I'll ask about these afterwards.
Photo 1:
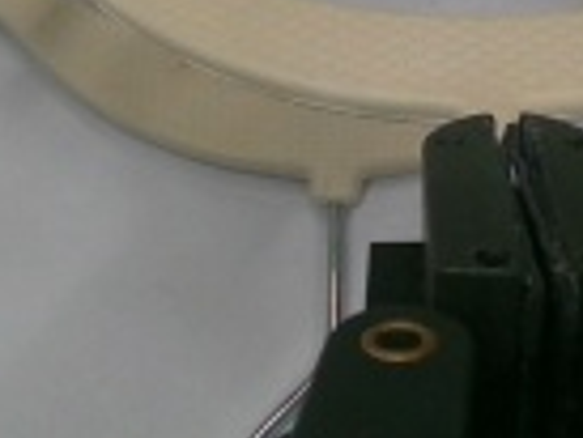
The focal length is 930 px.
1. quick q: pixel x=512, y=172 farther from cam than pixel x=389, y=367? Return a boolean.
True
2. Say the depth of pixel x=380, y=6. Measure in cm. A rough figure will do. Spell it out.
Eighteen centimetres.
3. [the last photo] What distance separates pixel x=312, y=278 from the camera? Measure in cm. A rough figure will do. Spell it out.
Sixteen centimetres.
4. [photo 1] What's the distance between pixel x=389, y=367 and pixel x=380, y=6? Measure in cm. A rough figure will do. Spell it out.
Twelve centimetres.
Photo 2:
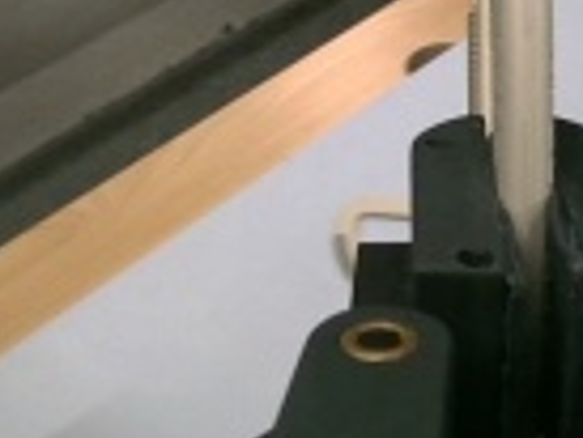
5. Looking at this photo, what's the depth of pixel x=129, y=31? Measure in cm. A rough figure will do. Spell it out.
One hundred eighty-two centimetres.
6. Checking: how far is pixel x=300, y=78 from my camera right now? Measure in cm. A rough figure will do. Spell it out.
Sixty-six centimetres.
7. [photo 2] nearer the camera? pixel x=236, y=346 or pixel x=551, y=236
Pixel x=551, y=236.
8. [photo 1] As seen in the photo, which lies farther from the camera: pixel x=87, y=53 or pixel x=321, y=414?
Pixel x=87, y=53.
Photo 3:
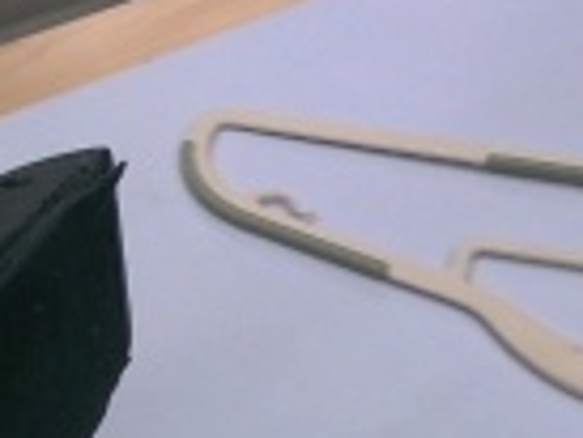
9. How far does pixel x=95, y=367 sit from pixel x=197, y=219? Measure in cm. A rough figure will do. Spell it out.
Twenty-nine centimetres.
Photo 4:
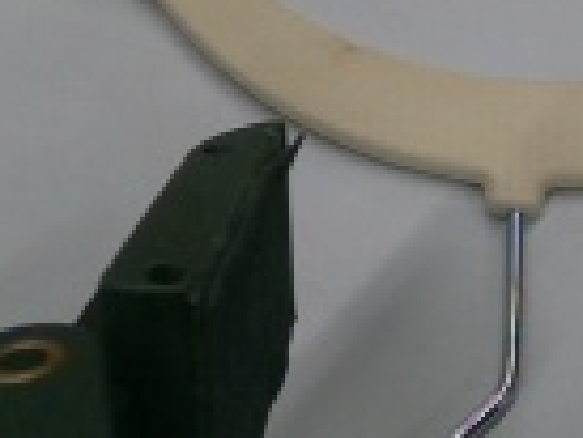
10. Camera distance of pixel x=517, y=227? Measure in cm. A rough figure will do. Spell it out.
Fourteen centimetres.
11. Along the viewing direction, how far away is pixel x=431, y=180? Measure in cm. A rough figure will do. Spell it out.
Fourteen centimetres.
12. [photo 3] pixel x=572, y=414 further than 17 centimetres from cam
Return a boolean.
True
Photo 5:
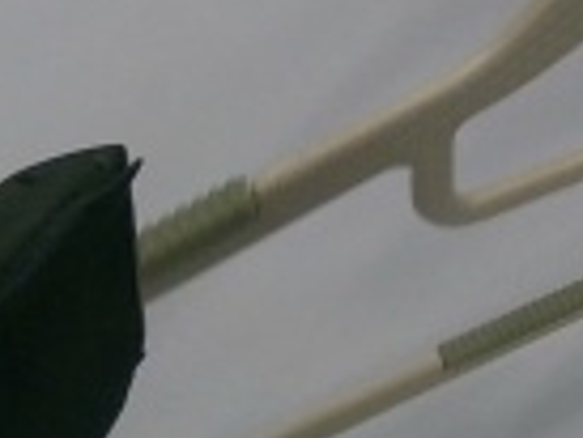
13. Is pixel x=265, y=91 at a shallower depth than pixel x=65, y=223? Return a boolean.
False
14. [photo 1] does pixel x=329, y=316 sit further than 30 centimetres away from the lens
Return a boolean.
False
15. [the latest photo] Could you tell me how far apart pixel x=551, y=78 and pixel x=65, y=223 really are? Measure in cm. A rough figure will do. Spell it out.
Twenty-one centimetres.
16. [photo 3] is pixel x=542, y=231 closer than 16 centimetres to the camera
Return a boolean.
False
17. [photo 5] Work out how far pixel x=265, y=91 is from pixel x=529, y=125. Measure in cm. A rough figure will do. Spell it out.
Eight centimetres.
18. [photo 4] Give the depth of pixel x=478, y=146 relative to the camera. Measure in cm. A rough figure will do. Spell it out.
Fourteen centimetres.
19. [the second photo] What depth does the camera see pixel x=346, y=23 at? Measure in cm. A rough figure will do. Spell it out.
One hundred seventy-two centimetres.
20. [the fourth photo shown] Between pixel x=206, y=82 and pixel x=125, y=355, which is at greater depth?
Pixel x=206, y=82.
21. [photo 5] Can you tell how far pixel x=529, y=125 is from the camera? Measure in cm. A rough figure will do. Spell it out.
Twenty-six centimetres.
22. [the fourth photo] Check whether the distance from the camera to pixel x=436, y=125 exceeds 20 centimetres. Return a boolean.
False
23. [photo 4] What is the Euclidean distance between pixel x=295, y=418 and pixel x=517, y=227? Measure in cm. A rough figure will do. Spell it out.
Four centimetres.
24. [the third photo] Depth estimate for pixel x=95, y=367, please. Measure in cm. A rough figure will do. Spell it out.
Nine centimetres.
